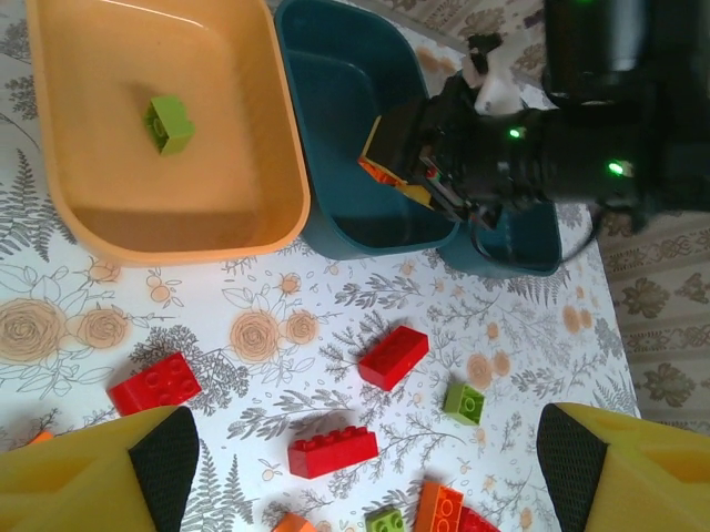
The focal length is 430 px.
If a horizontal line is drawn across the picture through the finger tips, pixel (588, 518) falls below it.
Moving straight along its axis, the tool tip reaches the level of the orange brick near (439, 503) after 180 mm.
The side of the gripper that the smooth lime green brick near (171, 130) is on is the left.
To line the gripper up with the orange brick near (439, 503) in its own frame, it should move 69 mm right and 282 mm down.
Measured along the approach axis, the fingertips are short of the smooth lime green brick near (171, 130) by 252 mm.
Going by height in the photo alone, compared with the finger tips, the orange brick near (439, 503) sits lower.
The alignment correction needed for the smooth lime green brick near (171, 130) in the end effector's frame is 138 mm left and 25 mm up.
